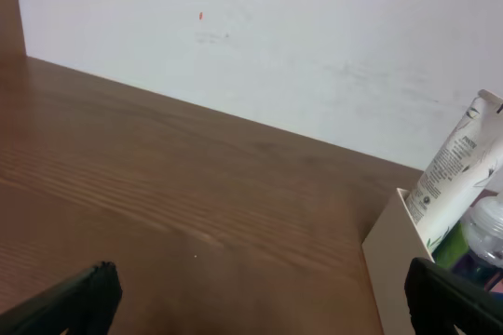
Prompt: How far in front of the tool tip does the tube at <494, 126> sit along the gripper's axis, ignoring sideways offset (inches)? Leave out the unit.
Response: 6.6

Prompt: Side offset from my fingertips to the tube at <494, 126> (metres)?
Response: 0.199 right

